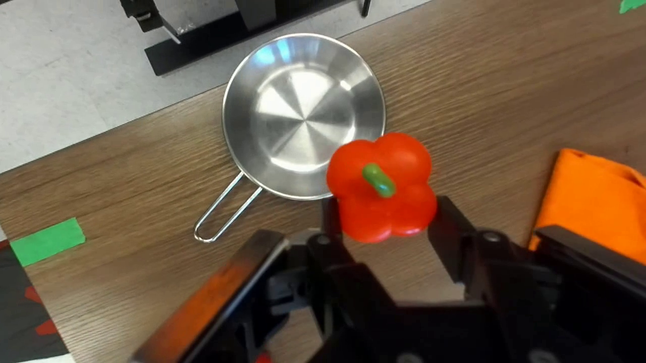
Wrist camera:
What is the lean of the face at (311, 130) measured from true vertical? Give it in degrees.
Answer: Roughly 87 deg
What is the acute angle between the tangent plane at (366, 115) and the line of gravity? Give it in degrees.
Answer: Roughly 50 deg
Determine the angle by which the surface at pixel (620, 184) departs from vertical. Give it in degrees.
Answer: Roughly 84 deg
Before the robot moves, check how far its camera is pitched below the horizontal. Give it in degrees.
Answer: Roughly 81 deg
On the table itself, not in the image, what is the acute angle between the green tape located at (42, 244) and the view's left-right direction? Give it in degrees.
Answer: Roughly 22 deg
